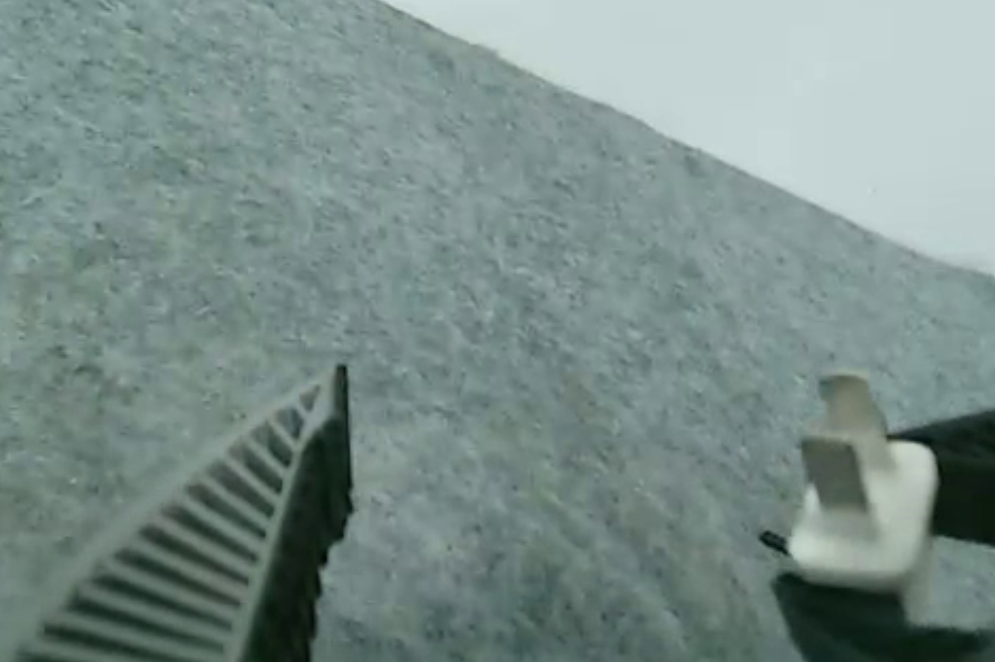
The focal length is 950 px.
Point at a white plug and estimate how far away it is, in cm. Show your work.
Position in the image: (864, 523)
Edges: (809, 483), (935, 502)
Apparent size = √((935 − 809)² + (502 − 483)²) = 127 px
Physical size ≈ 1.7 cm
Depth = focal length × physical size ÷ apparent size = 950 × 1.7 ÷ 127 = 12.7 cm
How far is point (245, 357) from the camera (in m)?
0.275
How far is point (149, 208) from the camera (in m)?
0.293
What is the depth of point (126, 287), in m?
0.268
